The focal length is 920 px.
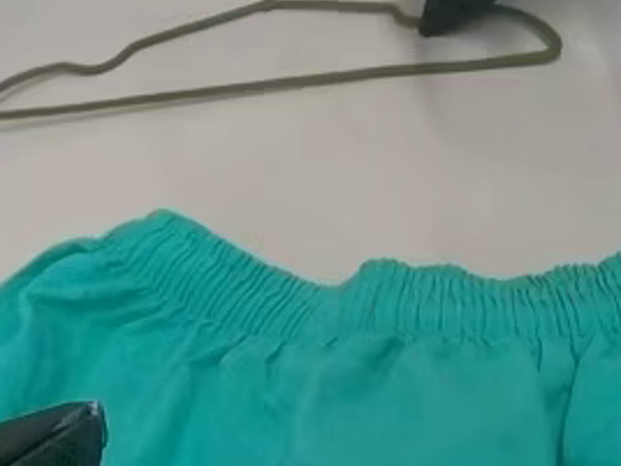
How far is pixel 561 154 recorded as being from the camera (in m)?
0.331

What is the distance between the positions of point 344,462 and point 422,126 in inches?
7.24

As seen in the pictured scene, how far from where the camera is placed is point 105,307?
11.40 inches

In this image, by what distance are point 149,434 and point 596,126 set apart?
7.73 inches

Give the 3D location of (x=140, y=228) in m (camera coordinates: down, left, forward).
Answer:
(-0.001, 0.055, 0.301)

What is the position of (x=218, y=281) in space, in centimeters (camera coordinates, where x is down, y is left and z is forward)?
(1.6, 2.8, 28.6)

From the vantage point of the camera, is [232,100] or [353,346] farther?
[232,100]

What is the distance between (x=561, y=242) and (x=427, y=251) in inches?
1.73

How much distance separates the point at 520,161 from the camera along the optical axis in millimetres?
334

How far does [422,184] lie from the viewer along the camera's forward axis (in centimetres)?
33.8

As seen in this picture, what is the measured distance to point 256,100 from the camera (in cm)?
41.7

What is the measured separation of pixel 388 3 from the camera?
17.85 inches

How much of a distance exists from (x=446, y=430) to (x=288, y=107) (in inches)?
8.64

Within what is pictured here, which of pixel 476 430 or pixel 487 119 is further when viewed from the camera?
pixel 487 119

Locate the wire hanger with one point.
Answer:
(272, 52)

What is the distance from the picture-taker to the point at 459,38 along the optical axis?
0.413 meters

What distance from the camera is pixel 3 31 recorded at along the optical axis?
563 millimetres

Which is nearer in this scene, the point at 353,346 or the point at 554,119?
the point at 353,346
